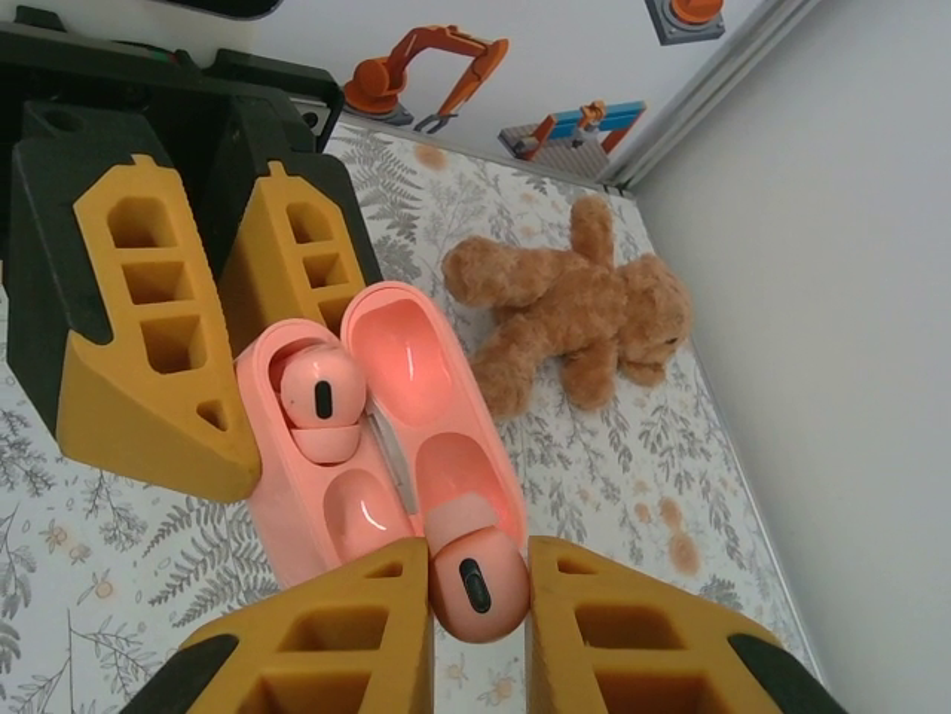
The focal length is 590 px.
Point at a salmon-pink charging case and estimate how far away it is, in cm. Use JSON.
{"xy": [427, 467], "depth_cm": 11.4}
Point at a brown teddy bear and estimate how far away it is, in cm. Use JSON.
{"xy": [589, 311], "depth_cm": 56.9}
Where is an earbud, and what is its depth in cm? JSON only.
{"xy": [321, 380], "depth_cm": 10.3}
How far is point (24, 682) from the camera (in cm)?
31.0
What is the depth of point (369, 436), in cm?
11.6
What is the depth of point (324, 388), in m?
0.103
